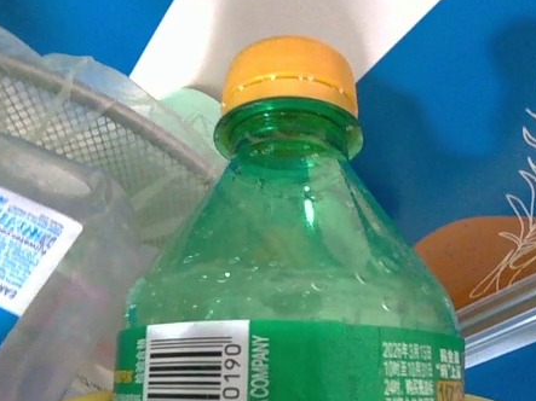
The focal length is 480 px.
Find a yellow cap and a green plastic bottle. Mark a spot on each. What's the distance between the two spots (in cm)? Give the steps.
Yellow cap: at (289, 65), depth: about 9.5 cm
Green plastic bottle: at (289, 378), depth: about 6.6 cm
Offset across the image: about 5.5 cm
Depth offset = 9.5 - 6.6 = 2.9 cm
Straight-line distance = sqrt(offset across the image^2 + depth offset^2) = sqrt(5.5^2 + 2.9^2) = 6.2 cm
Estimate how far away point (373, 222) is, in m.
0.09
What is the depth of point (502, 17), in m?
0.28
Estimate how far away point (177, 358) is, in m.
0.07
